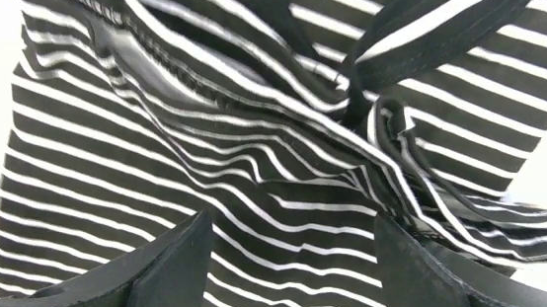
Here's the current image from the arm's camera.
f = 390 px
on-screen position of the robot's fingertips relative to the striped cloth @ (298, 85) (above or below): below
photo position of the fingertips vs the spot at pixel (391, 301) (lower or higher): higher
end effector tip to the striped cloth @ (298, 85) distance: 5 centimetres
